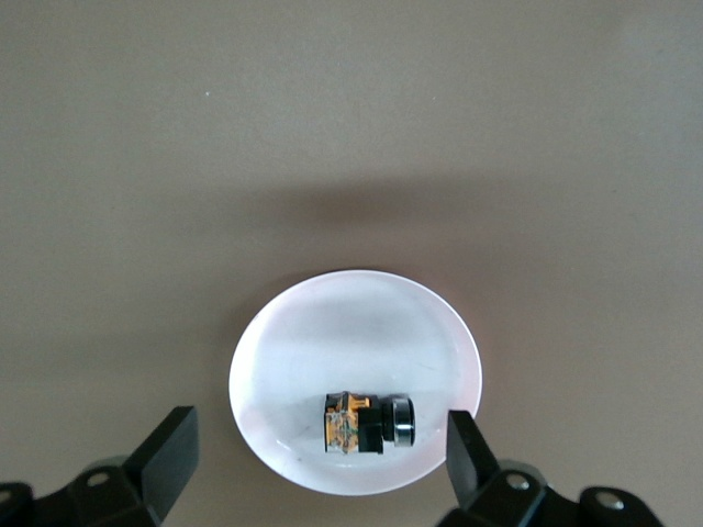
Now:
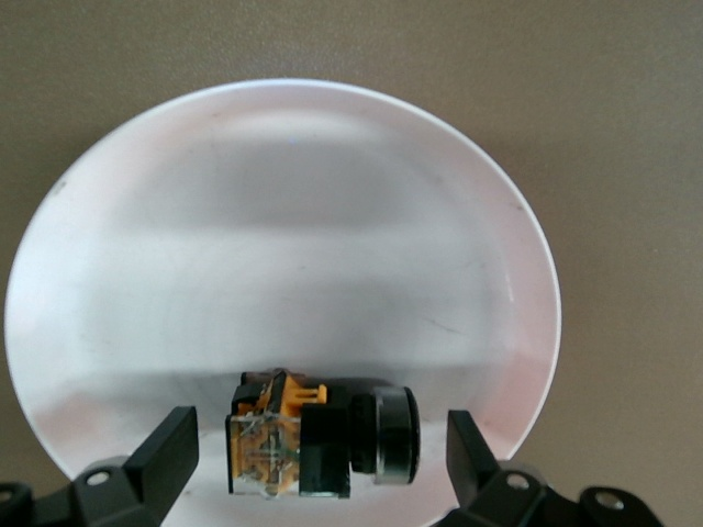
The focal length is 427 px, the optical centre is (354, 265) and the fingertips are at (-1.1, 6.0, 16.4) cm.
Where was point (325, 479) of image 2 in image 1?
[370, 444]
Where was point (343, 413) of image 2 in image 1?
[377, 411]
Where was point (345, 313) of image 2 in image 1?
[376, 362]
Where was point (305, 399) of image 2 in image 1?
[359, 405]
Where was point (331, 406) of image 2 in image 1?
[371, 408]
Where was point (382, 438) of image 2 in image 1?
[397, 423]
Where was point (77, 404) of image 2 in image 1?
[252, 410]
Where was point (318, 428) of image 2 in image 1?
[366, 418]
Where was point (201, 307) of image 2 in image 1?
[307, 363]
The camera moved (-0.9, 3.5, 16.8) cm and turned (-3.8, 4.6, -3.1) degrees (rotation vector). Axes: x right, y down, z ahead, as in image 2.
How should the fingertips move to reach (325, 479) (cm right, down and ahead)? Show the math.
Same point in image 1: (370, 444)
Lens distortion: small
Corrected for the turn = (370, 444) rotated by (3.8, -4.6, 3.1) degrees = (327, 411)
Parallax in y = 411 - 479 = -68 px
Pixels from centre = 411 - 265 = 146 px
Depth = (focal length * move down - pixels from centre * move ahead) / parallax = (427 * 3.5 - 146 * 16.8) / (-68) = (1494.5 - 2452.8) / (-68) = -958.3 / (-68) = 14.1 cm
Right of the camera = (x - centre x) * depth / focal length = (325 - 354) * 14.1 / 427 = -1.0 cm
Down from the camera = (y - centre y) * depth / focal length = (479 - 265) * 14.1 / 427 = 7.1 cm
From the fingertips = (right, down, depth) - fingertips = (-1.0, 7.1, 14.1) - (-1.1, 6.0, 16.4) = (0.1, 1.1, -2.3) cm
Between the fingers? yes
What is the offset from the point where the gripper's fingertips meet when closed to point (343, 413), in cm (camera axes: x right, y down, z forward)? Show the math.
Same point in image 1: (377, 411)
Lens distortion: small, but the parallax is too slight for a reliable depth
Estimated depth ≈ 14.7 cm
Right of the camera = (x - centre x) * depth / focal length = (343 - 354) * 14.7 / 427 = -0.4 cm
Down from the camera = (y - centre y) * depth / focal length = (413 - 265) * 14.7 / 427 = 5.1 cm
From the fingertips = (right, down, depth) - fingertips = (-0.4, 5.1, 14.7) - (-1.1, 6.0, 16.4) = (0.7, -0.9, -1.7) cm
Between the fingers? maybe
